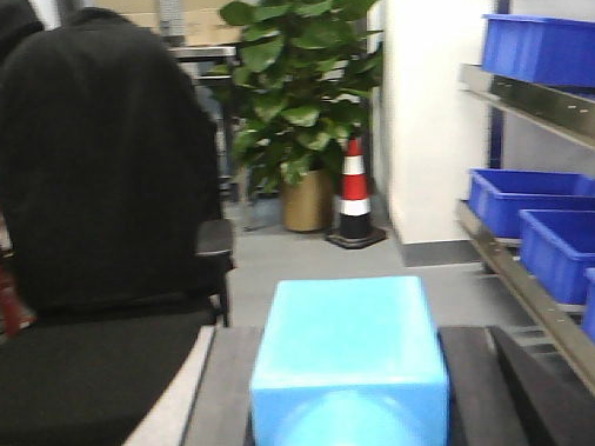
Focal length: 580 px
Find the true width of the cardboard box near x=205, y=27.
It's about 0.15 m across.
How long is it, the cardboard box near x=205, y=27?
It measures roughly 0.22 m.
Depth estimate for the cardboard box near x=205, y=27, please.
2.65 m from the camera.
